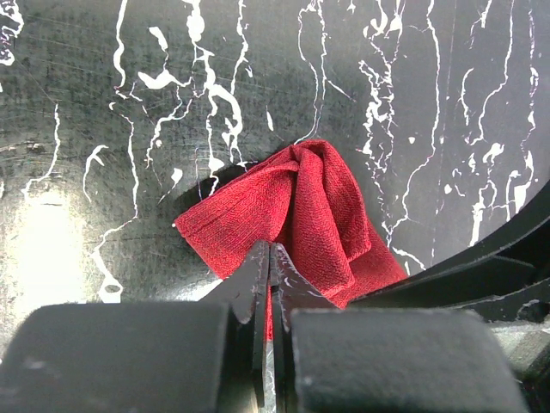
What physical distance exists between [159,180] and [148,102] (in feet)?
0.127

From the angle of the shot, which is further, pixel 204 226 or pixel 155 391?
pixel 204 226

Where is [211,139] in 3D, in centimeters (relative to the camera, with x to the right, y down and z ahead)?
(-3.4, -3.7, 17.8)

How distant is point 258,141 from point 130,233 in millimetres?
83

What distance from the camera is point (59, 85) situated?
0.151 metres

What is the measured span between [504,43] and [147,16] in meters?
0.251

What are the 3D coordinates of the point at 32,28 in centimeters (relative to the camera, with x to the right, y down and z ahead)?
(-10.7, -7.9, 14.6)

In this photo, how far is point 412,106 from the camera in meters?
0.224

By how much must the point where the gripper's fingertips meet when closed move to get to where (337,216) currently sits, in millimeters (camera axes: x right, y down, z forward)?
(35, -16, 32)

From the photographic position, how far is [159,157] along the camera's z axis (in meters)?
0.170

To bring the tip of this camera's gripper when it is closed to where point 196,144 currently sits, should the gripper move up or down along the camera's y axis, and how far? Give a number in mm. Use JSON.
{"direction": "up", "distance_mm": 54}

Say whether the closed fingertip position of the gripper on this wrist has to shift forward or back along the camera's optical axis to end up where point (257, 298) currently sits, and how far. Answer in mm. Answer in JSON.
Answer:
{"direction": "back", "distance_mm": 62}

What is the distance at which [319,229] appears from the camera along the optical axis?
6.18 inches

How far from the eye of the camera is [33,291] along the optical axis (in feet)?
0.511

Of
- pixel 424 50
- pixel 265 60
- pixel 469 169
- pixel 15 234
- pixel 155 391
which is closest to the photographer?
pixel 155 391

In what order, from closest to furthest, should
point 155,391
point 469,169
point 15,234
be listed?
point 155,391 → point 15,234 → point 469,169

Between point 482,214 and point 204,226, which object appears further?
point 482,214

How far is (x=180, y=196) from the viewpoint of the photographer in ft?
0.576

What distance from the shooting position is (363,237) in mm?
186

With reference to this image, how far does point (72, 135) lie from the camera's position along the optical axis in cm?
15.5

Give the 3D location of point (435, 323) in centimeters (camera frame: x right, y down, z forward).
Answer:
(1.6, 1.1, 3.3)

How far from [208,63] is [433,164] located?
0.540 feet

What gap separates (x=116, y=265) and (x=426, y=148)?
208 millimetres

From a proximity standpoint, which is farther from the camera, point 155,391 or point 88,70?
point 88,70

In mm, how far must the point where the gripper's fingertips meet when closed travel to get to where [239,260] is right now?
17

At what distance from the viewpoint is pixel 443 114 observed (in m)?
0.234

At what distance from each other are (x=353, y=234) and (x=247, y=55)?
0.113 metres
